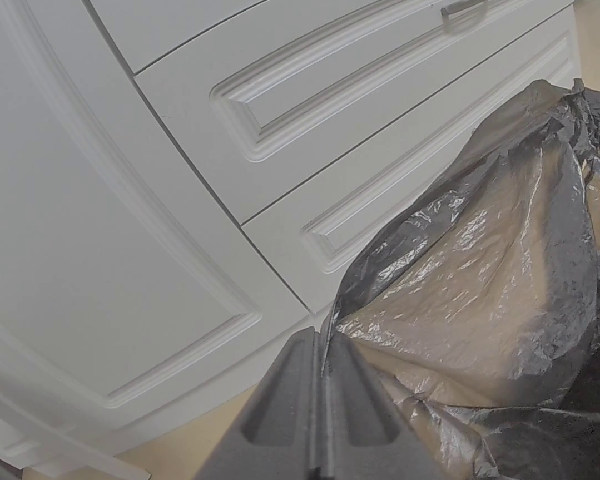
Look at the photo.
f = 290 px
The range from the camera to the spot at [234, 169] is 27.9 centimeters.
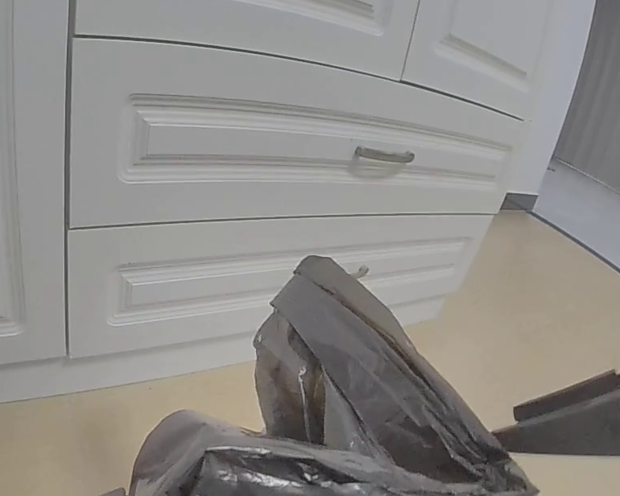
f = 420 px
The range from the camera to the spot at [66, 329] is 41.4 centimeters.
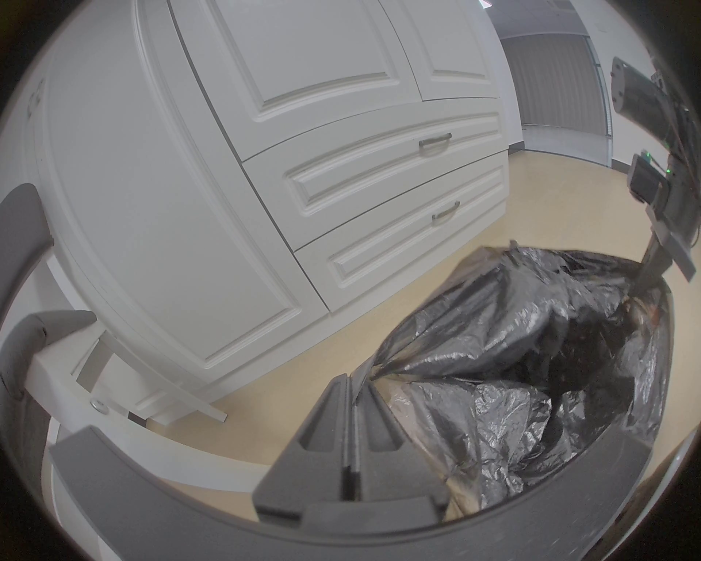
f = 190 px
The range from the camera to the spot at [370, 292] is 48.9 centimeters.
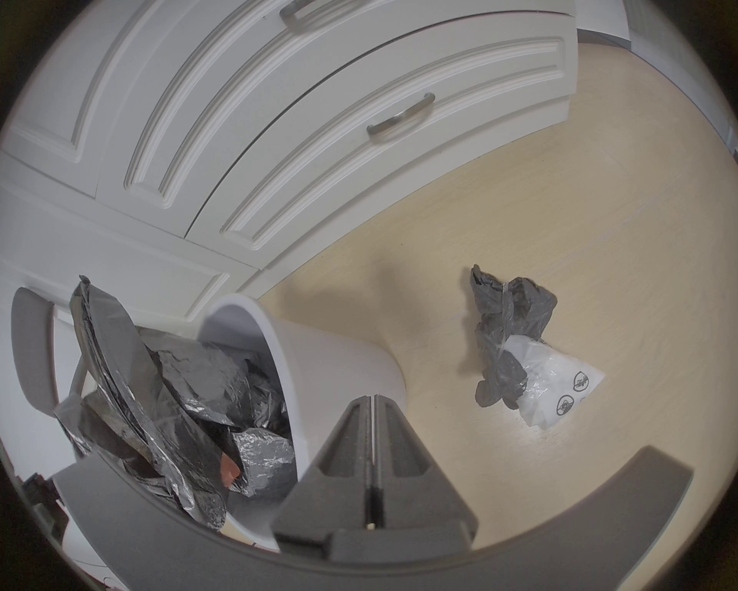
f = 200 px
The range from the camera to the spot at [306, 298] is 44.7 centimeters.
